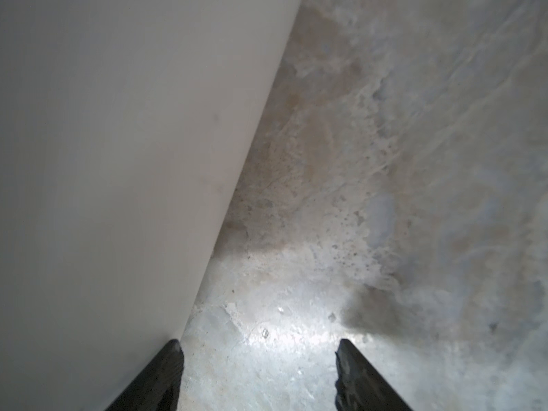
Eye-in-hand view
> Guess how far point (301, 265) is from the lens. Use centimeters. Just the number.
10.9
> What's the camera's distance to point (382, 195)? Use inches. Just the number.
3.7
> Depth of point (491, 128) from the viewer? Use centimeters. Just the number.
8.0
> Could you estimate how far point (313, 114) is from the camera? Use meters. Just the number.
0.097
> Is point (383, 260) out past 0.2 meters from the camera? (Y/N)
N
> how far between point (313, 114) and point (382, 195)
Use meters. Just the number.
0.040
